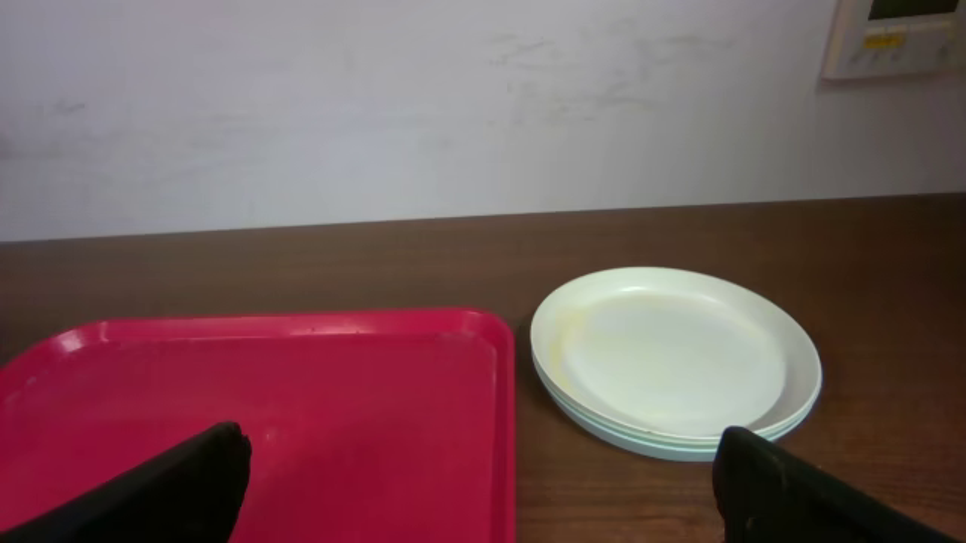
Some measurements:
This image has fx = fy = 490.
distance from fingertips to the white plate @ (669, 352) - 30.2 cm.
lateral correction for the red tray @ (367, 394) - Left.
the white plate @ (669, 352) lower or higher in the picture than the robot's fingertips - Higher.
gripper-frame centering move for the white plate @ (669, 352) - Right by 13.9 cm, down by 13.4 cm.
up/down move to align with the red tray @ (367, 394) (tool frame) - Down by 15.9 cm.
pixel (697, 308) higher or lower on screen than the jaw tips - Higher.
